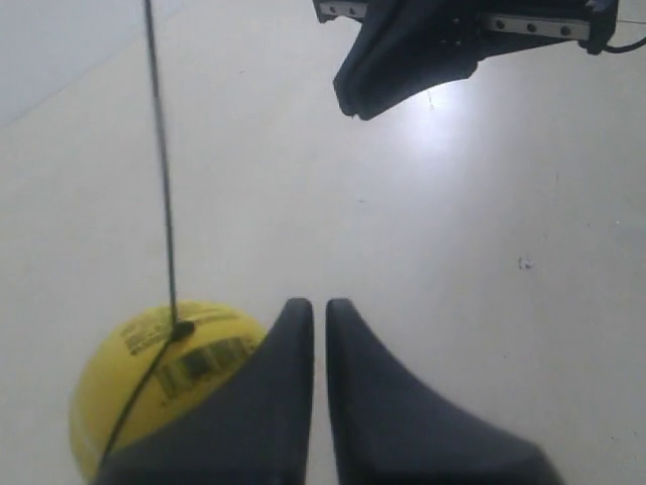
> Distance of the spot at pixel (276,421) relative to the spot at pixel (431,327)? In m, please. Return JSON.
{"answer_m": 0.245}
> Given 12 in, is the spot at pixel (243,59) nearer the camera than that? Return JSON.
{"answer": false}
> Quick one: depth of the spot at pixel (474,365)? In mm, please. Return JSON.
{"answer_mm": 275}
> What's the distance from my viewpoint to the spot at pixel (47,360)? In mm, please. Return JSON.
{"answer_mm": 282}
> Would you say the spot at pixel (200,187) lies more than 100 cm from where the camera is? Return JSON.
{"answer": false}
